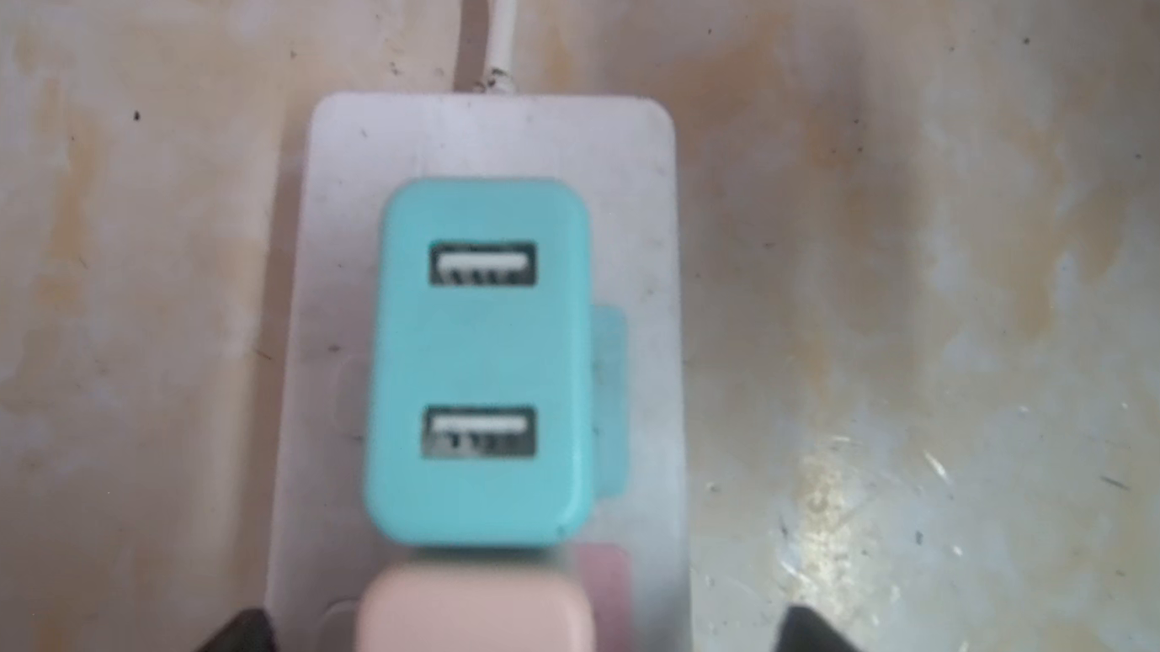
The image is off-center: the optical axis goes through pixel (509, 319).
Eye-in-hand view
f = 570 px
Query: Hey, could you tell me where the teal plug sits relative to the gripper camera? Give me x, y, z in inches, with the axes defined as x right, y down, z forward.
Result: -0.2, 0.5, 2.5
Query: Tell me the x, y and z of the white power strip as seen from the camera, in inches, with x right, y down, z forward.
Result: 0.6, -1.3, 4.7
